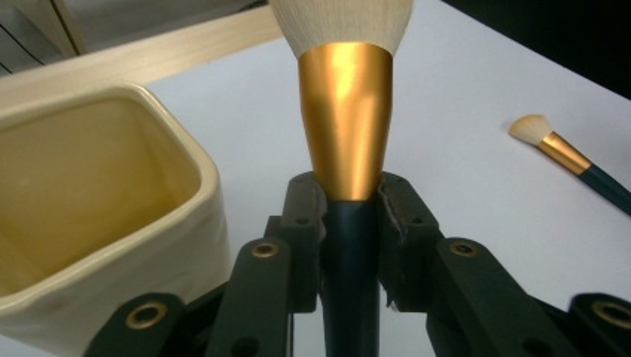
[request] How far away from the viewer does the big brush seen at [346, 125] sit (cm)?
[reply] 8.9cm
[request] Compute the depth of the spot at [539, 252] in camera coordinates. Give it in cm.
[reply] 25.5cm
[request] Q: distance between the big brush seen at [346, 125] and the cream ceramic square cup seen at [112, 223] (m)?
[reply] 0.165m
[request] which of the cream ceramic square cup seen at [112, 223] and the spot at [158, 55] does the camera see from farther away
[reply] the spot at [158, 55]
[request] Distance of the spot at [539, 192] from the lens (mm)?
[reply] 295mm
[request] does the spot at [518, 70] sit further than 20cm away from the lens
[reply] yes
